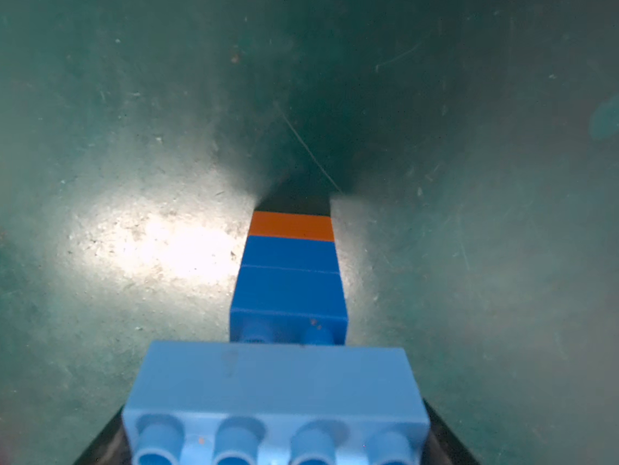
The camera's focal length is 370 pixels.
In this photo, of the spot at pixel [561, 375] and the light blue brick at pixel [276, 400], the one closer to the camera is the light blue brick at pixel [276, 400].
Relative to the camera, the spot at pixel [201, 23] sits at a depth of 4.7 in.
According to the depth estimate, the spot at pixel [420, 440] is 3.2 in from the camera.
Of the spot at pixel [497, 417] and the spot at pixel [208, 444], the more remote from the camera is the spot at pixel [497, 417].
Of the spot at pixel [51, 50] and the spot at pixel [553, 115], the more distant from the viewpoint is the spot at pixel [553, 115].
